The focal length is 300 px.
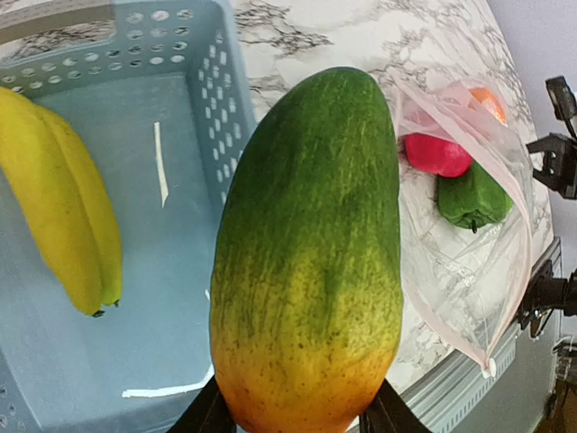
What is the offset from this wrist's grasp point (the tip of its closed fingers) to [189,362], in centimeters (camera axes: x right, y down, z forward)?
(-7.7, 4.8, 10.4)

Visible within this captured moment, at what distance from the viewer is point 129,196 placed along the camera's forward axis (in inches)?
7.30

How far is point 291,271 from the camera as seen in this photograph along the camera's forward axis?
2.52 inches

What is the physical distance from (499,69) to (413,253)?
467mm

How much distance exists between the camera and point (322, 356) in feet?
0.204

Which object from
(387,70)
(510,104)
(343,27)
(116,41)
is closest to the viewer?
(116,41)

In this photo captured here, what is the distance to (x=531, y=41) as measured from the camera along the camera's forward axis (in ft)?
1.548

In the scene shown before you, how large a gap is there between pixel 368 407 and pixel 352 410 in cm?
1.1

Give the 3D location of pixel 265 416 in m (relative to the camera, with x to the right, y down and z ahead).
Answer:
(-0.007, 0.048, 0.065)

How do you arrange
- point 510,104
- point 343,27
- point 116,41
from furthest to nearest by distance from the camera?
point 510,104 → point 343,27 → point 116,41

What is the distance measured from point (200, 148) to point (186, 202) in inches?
1.58

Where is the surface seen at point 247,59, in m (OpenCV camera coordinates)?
(-0.040, -0.138, 0.231)

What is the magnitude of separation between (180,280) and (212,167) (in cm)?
8.0

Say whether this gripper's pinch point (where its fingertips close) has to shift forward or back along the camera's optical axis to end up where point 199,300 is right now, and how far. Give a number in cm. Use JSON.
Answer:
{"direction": "forward", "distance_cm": 11.0}

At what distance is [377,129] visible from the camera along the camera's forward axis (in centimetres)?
7.5

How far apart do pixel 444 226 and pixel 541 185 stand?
0.417 metres

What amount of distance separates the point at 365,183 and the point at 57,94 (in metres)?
0.224

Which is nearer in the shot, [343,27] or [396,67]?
[343,27]

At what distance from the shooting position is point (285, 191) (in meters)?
0.068

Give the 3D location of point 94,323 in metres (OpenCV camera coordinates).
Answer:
(-0.137, 0.069, 0.170)

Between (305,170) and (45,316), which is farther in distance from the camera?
(45,316)

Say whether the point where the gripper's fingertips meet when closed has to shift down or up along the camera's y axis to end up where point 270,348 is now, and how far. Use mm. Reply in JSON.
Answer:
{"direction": "up", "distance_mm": 25}

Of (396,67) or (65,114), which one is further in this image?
(396,67)

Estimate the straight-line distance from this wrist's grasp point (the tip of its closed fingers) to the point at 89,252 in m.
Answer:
0.119

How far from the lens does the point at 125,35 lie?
138 mm

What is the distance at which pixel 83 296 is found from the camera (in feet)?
0.426

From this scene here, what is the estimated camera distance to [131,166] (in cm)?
18.6
